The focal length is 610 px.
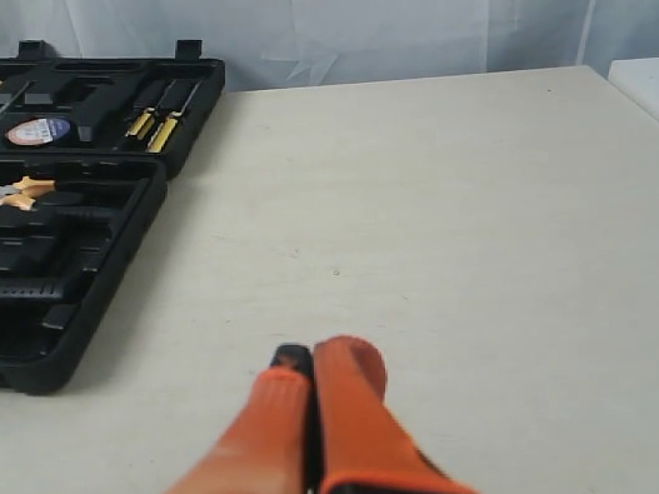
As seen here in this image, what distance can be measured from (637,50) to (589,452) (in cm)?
57.9

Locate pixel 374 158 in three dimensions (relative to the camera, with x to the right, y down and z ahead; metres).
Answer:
(0.039, -0.077, 0.529)

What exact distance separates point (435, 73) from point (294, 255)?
0.384 meters

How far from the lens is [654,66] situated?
630 millimetres

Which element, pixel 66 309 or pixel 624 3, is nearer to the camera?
pixel 66 309

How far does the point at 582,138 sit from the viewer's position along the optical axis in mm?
546

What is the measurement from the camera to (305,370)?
4.01 inches

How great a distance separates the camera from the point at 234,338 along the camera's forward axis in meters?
0.364

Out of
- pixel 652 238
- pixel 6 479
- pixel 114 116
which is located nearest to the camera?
pixel 6 479

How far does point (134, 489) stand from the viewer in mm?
289

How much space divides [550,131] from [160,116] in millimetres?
353

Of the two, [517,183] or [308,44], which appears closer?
[517,183]

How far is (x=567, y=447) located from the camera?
0.991ft

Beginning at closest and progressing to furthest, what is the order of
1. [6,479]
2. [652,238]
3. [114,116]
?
1. [6,479]
2. [652,238]
3. [114,116]

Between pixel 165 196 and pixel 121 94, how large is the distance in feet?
0.554

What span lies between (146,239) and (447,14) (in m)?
0.427

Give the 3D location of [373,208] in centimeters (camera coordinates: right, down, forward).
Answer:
(3.3, -3.0, 46.8)

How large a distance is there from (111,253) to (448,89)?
402mm

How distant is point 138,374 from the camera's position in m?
0.344

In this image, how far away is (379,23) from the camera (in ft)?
2.218

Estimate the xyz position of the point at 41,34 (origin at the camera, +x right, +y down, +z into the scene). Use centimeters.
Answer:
(-32.1, -23.7, 67.8)

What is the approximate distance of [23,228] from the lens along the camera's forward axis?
411mm
